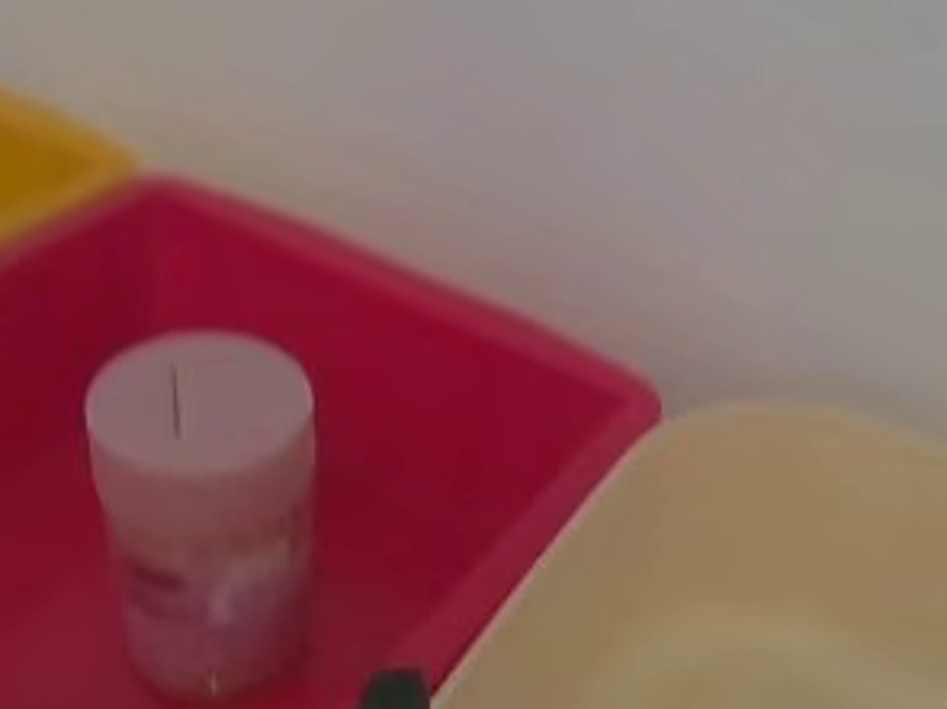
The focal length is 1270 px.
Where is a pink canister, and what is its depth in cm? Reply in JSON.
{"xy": [203, 511], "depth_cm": 27.7}
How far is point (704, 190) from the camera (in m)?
0.40
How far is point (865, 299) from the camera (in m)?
0.39
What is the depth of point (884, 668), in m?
0.36
